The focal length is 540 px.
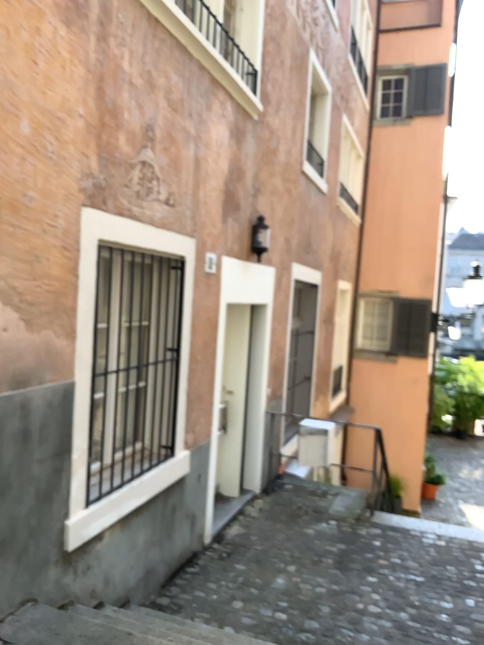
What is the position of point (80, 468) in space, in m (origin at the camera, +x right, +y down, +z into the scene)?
(-0.84, 0.77, 2.82)

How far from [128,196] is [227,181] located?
5.04 feet

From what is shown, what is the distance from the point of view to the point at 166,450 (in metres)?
3.92

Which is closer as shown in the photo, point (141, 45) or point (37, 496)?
point (37, 496)

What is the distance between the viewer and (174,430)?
3.93 meters

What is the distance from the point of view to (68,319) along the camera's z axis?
8.78 ft

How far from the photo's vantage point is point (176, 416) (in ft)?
12.8

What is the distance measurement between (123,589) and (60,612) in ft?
2.88

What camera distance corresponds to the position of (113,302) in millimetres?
3555

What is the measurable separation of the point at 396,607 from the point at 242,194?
3.43 meters

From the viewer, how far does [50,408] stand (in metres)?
2.57

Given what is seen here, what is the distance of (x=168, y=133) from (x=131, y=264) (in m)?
0.89

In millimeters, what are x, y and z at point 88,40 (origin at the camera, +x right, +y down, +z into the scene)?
(-753, -1364, 2645)

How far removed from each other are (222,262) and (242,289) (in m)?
0.51

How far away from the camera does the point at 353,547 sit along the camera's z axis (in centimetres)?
464

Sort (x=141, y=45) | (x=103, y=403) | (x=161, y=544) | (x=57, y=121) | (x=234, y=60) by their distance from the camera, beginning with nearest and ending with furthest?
1. (x=57, y=121)
2. (x=141, y=45)
3. (x=103, y=403)
4. (x=161, y=544)
5. (x=234, y=60)

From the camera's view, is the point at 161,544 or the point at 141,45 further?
the point at 161,544

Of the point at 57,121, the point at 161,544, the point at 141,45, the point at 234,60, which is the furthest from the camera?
the point at 234,60

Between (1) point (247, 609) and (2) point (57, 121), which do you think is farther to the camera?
(1) point (247, 609)

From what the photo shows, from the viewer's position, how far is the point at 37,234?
2.41m

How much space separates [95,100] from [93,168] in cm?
34

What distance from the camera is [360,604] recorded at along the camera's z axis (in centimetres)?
379

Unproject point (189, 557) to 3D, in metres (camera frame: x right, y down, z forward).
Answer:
(-0.43, 1.86, 4.29)
